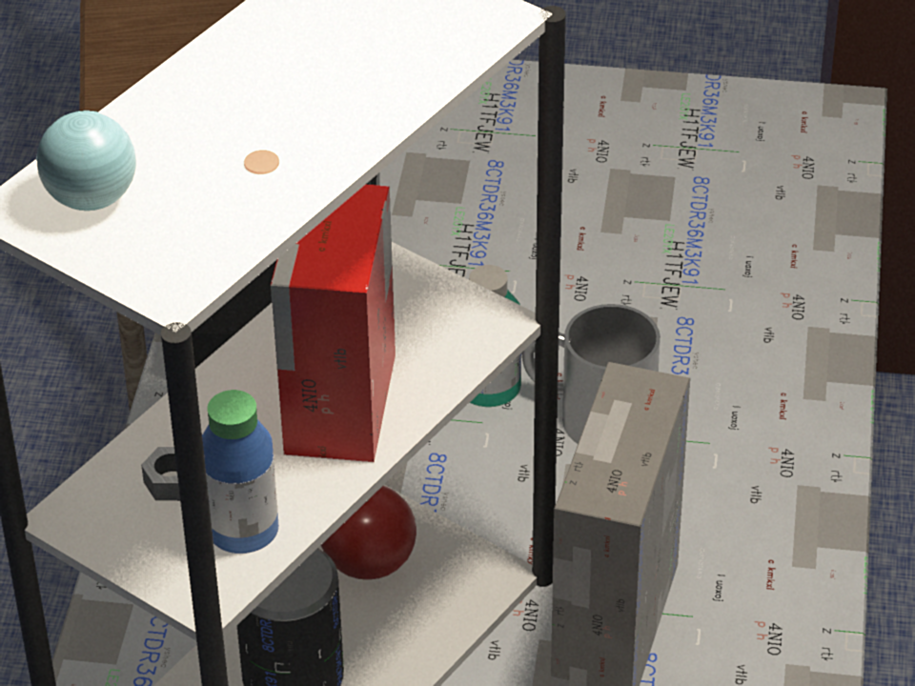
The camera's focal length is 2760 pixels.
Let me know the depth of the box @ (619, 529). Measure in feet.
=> Depth: 6.1 feet.
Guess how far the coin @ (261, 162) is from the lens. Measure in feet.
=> Close to 5.3 feet.
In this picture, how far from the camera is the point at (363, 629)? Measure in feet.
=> 6.7 feet from the camera.
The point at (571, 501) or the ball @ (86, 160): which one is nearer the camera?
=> It looks like the ball @ (86, 160) is nearer.
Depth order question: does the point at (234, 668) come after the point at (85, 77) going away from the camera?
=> Nope.
